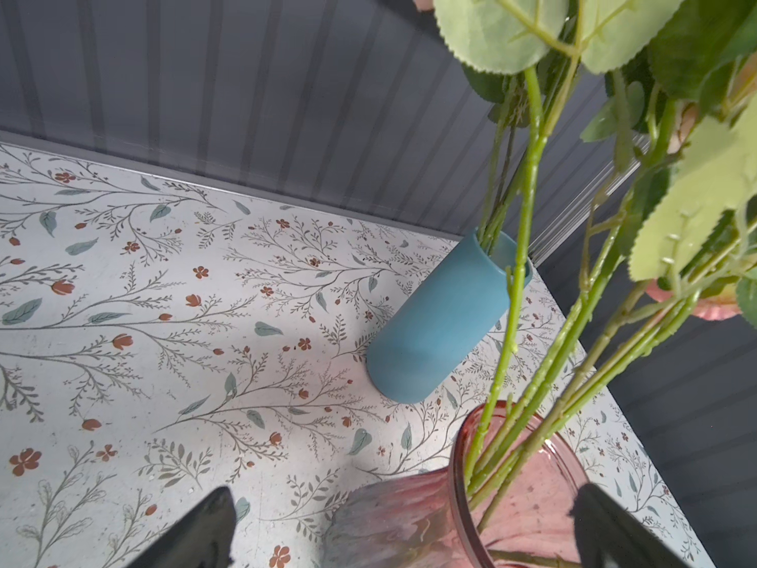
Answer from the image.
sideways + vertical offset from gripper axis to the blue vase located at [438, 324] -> right by 3.5 centimetres, down by 8.2 centimetres
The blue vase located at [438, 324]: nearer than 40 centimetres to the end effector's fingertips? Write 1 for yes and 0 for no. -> 1
